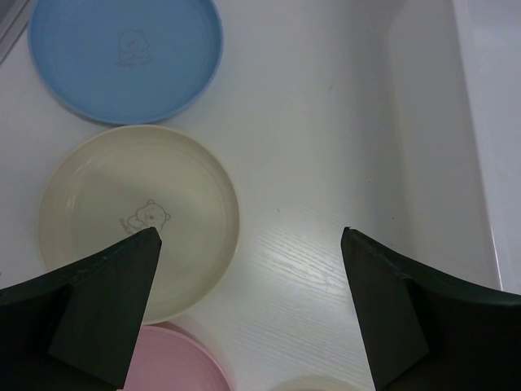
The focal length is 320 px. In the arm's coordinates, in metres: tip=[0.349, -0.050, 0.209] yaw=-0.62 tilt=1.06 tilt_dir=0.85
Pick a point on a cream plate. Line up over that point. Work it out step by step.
Cream plate: pixel (138, 220)
Where the gripper would land: (226, 245)
Gap right in the picture ≈ -0.092 m
Gap up in the picture ≈ 0.027 m
Picture right, in the arm's axes = (cos(yaw), sin(yaw)) = (cos(-0.62), sin(-0.62)) = (0.814, -0.581)
Picture up, in the arm's axes = (-sin(yaw), cos(yaw)) = (0.581, 0.814)
Move = gap right × picture right + gap up × picture up = -0.092 × (0.814, -0.581) + 0.027 × (0.581, 0.814) = (-0.059, 0.075) m
Target = tip + move = (0.349, -0.050) + (-0.059, 0.075) = (0.290, 0.025) m
Distance to move = √((-0.059)² + 0.075²) = 0.095 m
Lined up before moving (within 0.02 m)? 0.095 ≥ 0.02, so no
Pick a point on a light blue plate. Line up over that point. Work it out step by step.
Light blue plate: pixel (126, 57)
Where the gripper would land: (226, 245)
Gap right in the picture ≈ -0.113 m
Gap up in the picture ≈ 0.210 m
Picture right, in the arm's axes = (cos(yaw), sin(yaw)) = (cos(-0.62), sin(-0.62)) = (0.814, -0.581)
Picture up, in the arm's axes = (-sin(yaw), cos(yaw)) = (0.581, 0.814)
Move = gap right × picture right + gap up × picture up = -0.113 × (0.814, -0.581) + 0.210 × (0.581, 0.814) = (0.030, 0.237) m
Target = tip + move = (0.349, -0.050) + (0.030, 0.237) = (0.379, 0.187) m
Distance to move = √(0.030² + 0.237²) = 0.239 m
Lined up before moving (within 0.02 m)? 0.239 ≥ 0.02, so no
